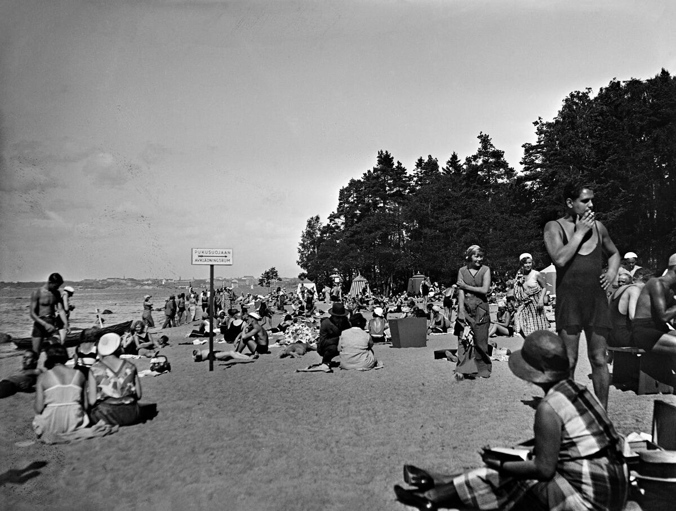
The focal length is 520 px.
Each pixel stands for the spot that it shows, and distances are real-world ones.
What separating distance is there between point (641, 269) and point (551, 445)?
23.0ft

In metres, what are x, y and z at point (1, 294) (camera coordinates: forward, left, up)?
(6.15, 3.96, -0.46)

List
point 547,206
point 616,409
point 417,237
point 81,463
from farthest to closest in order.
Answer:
1. point 417,237
2. point 547,206
3. point 616,409
4. point 81,463

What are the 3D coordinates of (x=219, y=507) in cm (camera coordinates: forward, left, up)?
(338, 77, -163)

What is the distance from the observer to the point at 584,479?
2510mm

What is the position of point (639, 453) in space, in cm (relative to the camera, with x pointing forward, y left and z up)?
(303, -175, -115)

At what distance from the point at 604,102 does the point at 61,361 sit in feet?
108

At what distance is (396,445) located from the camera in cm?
450

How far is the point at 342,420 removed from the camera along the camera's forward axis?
5395mm

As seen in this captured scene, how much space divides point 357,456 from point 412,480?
3.25 ft

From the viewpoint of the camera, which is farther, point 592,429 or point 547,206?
point 547,206

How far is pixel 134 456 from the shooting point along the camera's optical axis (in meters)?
4.47

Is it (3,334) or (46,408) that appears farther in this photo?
(3,334)

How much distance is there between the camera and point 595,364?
4.01 m

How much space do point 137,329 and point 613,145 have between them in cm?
2349

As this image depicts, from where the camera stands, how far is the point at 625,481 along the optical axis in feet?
8.30

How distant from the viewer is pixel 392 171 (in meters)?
50.5

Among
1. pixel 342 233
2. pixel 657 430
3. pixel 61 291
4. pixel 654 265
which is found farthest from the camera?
pixel 342 233

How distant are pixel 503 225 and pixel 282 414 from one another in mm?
32808

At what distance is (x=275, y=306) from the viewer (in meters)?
34.7

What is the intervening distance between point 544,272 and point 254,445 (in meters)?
19.4

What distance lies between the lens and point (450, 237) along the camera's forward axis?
38906mm

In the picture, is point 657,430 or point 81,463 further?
point 81,463
